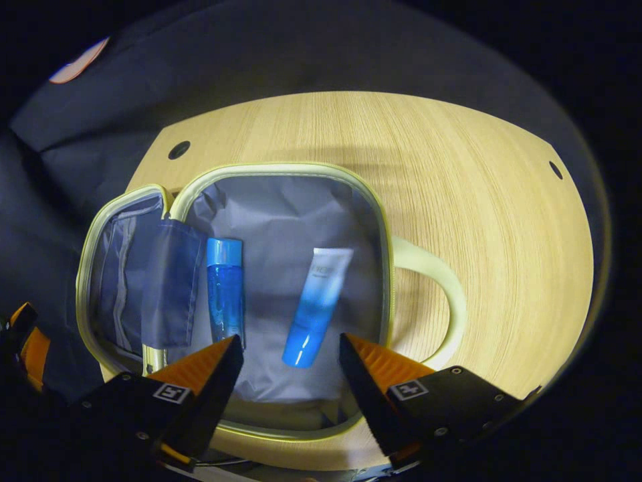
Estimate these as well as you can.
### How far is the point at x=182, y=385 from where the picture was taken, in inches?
Estimated at 2.5 inches.

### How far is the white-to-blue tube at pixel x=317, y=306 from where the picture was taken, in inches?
Estimated at 7.6 inches.

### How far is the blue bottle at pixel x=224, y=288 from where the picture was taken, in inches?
Estimated at 7.9 inches.

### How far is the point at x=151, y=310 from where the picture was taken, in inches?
Estimated at 5.9 inches.

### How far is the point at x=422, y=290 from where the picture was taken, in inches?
Estimated at 8.6 inches.

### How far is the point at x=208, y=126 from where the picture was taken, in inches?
Estimated at 13.6 inches.

